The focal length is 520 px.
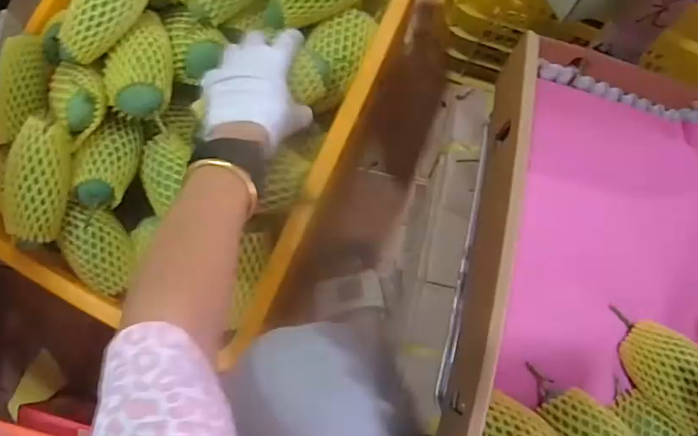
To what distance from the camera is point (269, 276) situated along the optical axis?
18.23 inches

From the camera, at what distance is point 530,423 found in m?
0.397

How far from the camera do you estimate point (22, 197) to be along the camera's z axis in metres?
0.410

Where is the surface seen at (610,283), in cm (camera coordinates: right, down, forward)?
(26.8, 6.7, 48.5)

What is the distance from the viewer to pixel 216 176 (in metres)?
0.359

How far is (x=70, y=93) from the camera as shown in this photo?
1.418 feet

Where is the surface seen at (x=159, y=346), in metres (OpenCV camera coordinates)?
(-0.098, 0.066, 0.252)

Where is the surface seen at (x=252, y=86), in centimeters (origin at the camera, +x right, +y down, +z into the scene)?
(-8.1, -11.0, 42.1)

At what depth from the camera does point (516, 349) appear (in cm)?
48.5

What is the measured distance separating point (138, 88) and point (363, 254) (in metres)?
0.422

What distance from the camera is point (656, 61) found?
591 millimetres

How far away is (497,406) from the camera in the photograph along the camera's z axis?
413 millimetres

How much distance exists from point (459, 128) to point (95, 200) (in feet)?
1.420

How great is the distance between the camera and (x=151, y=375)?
0.773ft

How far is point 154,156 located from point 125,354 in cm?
30.8
